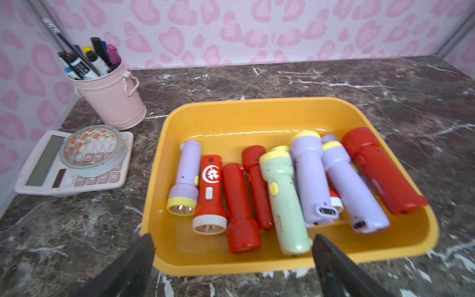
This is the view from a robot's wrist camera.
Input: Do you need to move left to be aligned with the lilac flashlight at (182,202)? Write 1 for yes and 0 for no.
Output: 1
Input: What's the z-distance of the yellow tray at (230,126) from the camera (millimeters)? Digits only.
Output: 344
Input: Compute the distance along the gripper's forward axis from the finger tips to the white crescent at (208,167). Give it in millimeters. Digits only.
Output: 170
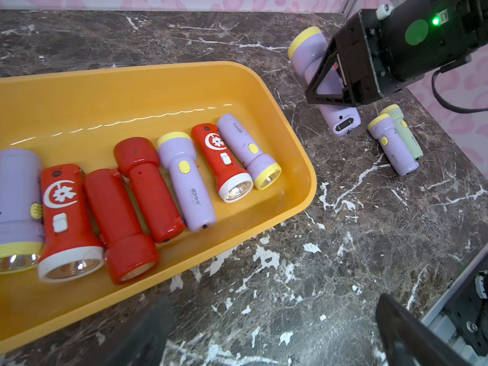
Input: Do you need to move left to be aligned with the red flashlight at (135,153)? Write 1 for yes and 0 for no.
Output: 1
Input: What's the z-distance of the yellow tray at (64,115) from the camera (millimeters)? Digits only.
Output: 263
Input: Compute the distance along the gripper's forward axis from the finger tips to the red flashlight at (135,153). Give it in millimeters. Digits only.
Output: 173
